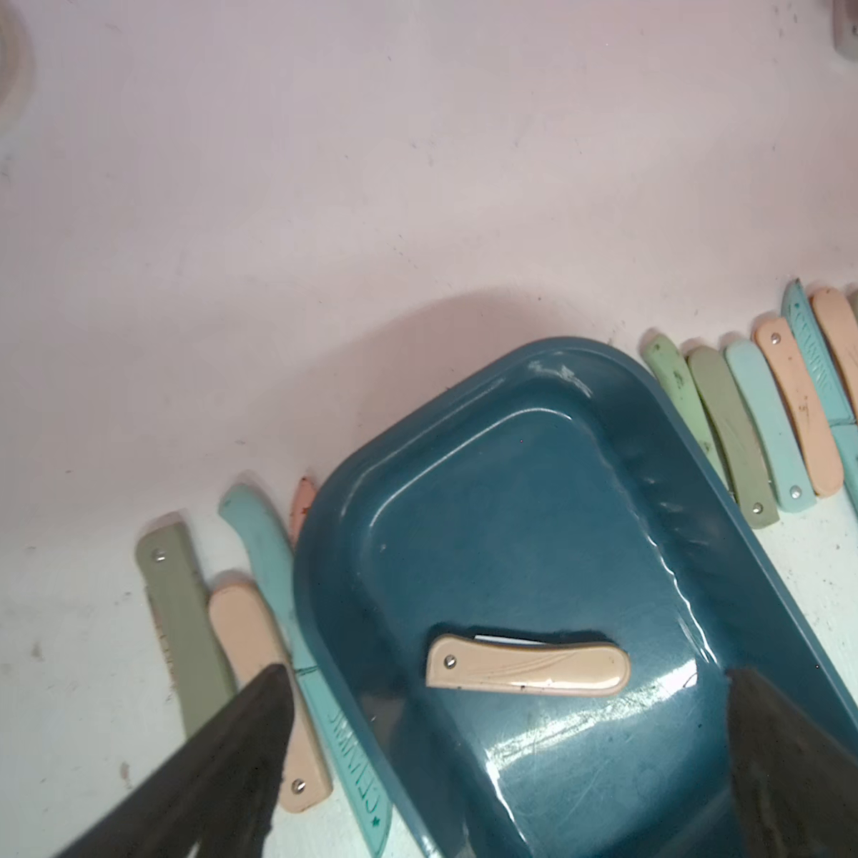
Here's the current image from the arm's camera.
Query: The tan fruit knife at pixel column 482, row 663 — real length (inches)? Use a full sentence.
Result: The object referred to as the tan fruit knife at pixel column 482, row 663 is roughly 3.9 inches long.
